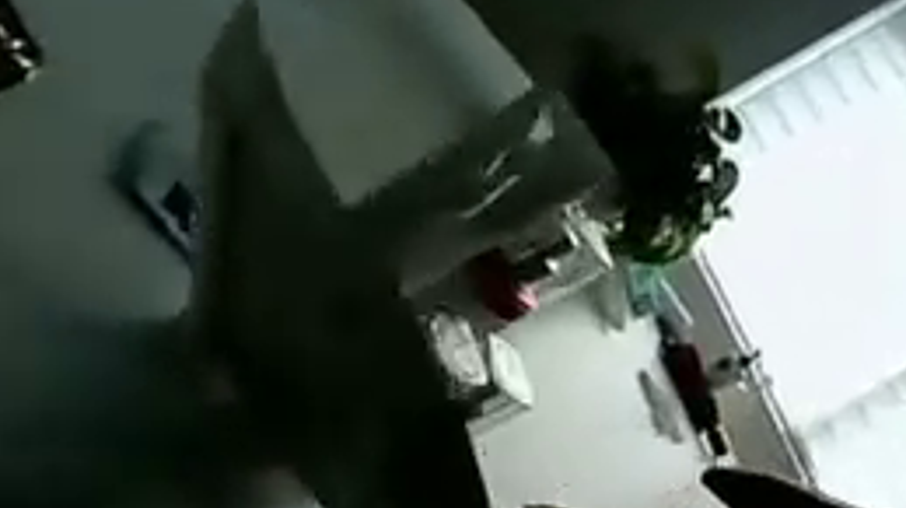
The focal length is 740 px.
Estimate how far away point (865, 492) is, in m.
2.09
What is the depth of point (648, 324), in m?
1.59
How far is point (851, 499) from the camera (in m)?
2.11
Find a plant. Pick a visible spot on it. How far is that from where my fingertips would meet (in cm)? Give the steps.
Where the fingertips would meet: at (482, 461), depth ≈ 12.4 cm
Plant: at (666, 138), depth ≈ 110.9 cm
Forward = object depth − fingertip depth = 110.9 − 12.4 = 98.5 cm
Right of the fingertips ≈ 26.1 cm
Down from the fingertips ≈ -10.8 cm
Straight-line distance = √(forward² + right² + down²) = √(98.5² + 26.1² + (-10.8)²) = 102.5 cm
